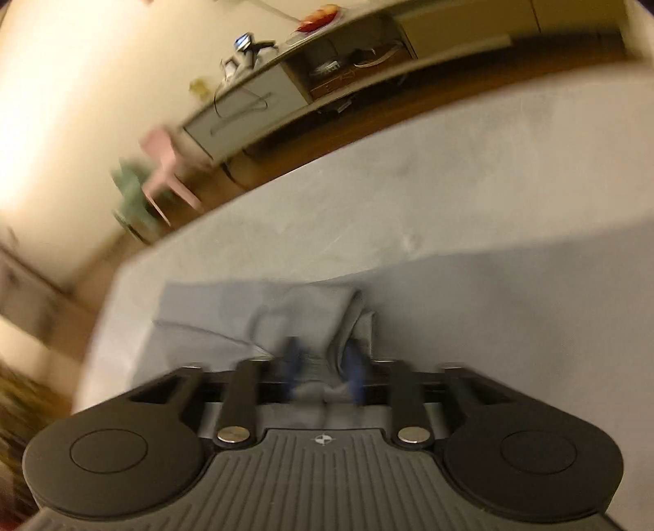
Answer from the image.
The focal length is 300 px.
**Question:** I want to know how far pixel column 65, row 234 is from pixel column 110, row 122. I need it in inches. Digits only.
**Answer:** 72.4

**Question:** So how far is pixel column 508, row 158 from pixel column 359, row 73 (inches)? Digits only.
**Answer:** 50.1

**Question:** Which is further off, pixel column 110, row 122 or pixel column 65, row 234?
**Answer:** pixel column 65, row 234

**Question:** How long would a straight line from pixel column 536, row 56 to pixel column 574, row 233 be (inches)? Digits only.
**Answer:** 62.2

**Question:** How much distance separates the camera from pixel column 525, row 265 (inches)? Digits only.
**Answer:** 5.8

**Question:** Quick one: depth of pixel column 508, row 158 (inches)? Digits only.
**Answer:** 7.4

